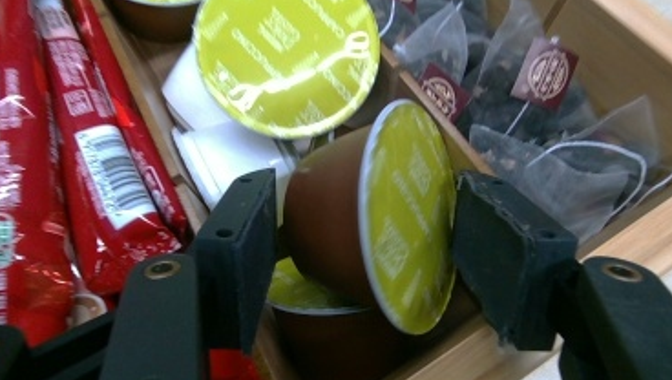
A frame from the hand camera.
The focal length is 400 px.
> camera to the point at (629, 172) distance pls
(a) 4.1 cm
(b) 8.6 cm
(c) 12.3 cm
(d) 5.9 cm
c
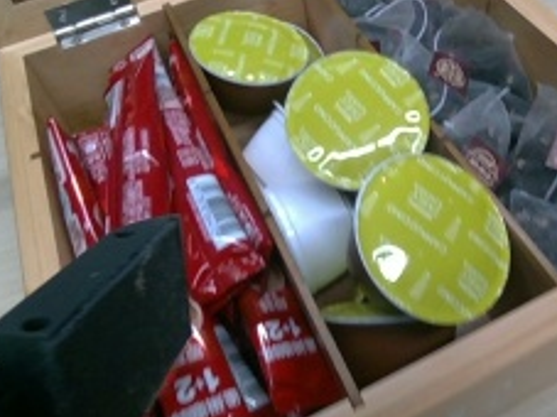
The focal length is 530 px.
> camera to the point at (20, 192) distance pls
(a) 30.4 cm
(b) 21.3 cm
b
